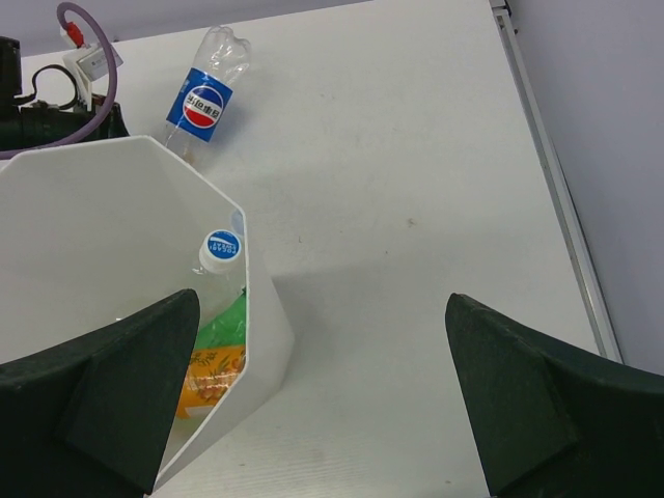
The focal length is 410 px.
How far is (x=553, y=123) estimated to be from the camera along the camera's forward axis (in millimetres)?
577

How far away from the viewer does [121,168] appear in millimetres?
274

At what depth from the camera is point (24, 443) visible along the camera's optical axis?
0.06 m

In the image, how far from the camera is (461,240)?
51.1 cm

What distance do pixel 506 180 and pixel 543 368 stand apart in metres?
0.50

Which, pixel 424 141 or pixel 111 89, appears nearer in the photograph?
pixel 111 89

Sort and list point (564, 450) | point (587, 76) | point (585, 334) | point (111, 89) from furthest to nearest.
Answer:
1. point (587, 76)
2. point (585, 334)
3. point (111, 89)
4. point (564, 450)

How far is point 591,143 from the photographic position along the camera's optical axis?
1.653ft

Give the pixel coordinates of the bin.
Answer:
(265, 311)

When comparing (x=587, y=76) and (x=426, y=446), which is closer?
(x=426, y=446)

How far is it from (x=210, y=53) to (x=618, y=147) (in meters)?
0.53

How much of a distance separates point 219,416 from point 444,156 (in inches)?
17.60

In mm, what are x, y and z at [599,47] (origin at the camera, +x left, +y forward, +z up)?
(-313, 469, 233)

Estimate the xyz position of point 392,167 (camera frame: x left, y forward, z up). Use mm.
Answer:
(-85, 549, 108)

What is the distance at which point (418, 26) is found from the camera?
615 mm

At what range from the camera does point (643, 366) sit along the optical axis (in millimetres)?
463

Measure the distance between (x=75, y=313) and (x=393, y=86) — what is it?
488mm

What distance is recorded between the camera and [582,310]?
47.3 centimetres
